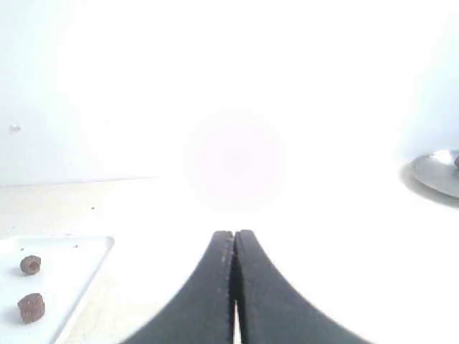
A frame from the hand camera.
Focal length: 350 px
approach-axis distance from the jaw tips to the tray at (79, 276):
26.9 cm
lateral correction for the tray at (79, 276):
Left
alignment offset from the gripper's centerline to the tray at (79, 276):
Left by 18.5 cm / down by 22.3 cm
